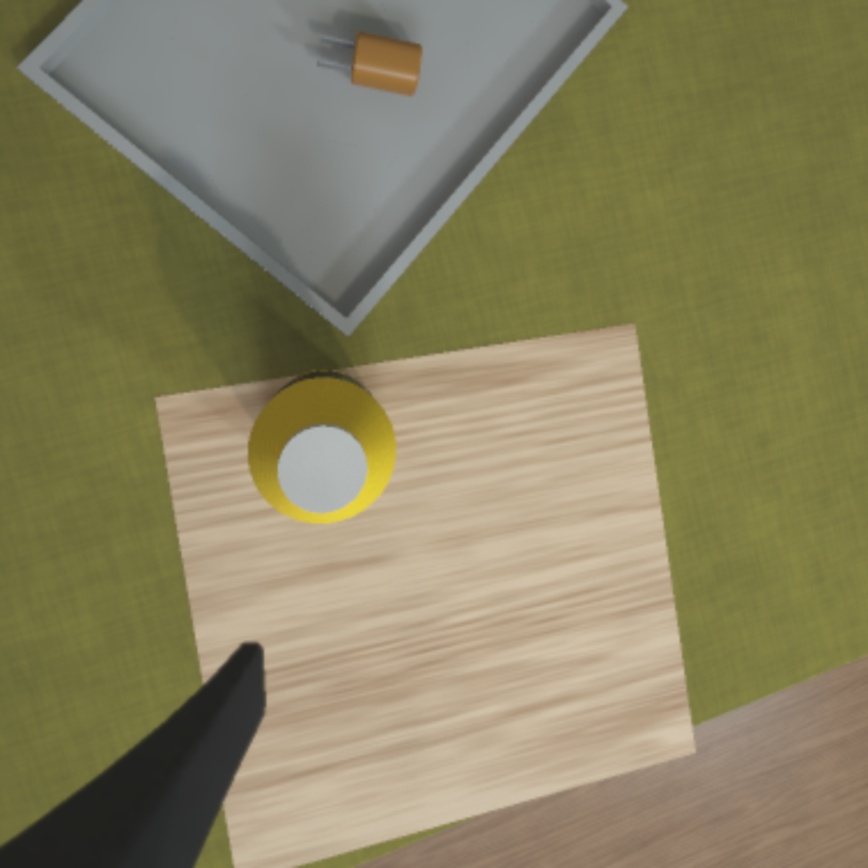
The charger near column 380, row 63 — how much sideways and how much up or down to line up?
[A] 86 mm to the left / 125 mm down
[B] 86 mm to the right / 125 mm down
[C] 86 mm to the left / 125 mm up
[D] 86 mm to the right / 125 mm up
C

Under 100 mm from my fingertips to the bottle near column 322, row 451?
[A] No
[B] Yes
A

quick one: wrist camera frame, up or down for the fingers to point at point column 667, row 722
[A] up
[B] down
B

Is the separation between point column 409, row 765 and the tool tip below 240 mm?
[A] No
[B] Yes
A

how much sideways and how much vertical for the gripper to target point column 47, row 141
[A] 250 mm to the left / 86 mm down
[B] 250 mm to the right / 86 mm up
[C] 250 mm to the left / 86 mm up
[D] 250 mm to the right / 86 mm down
C

